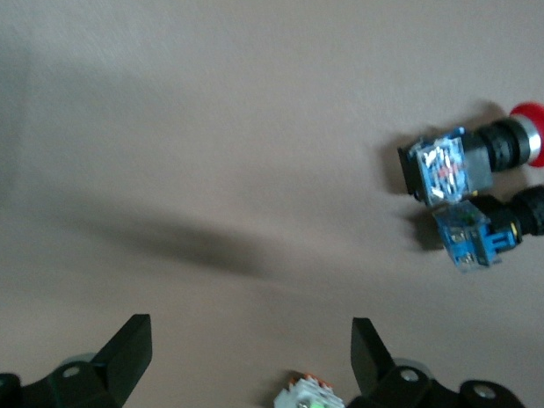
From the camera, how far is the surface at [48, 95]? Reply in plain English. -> From where the picture was taken, the surface at [48, 95] is about 7.3 in away.
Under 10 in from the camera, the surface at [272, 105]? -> yes
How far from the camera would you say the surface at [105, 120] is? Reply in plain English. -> In camera coordinates, the surface at [105, 120] has a depth of 7.5 in.
